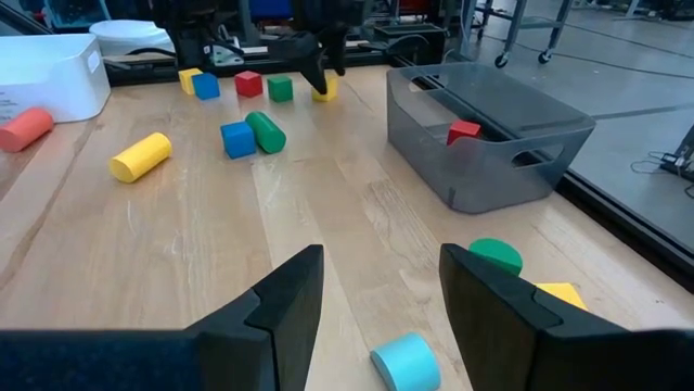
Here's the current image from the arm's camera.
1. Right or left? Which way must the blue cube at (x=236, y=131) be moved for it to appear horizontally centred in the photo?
right
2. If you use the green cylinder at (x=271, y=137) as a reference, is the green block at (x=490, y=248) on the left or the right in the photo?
right
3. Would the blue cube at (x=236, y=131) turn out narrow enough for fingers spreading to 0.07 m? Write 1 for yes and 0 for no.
1
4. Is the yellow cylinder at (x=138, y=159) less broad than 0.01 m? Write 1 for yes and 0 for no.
0
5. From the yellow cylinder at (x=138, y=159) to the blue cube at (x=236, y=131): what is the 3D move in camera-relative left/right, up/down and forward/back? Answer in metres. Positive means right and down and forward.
[0.091, -0.034, 0.037]
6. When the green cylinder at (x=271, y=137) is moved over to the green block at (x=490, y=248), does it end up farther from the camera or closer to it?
closer
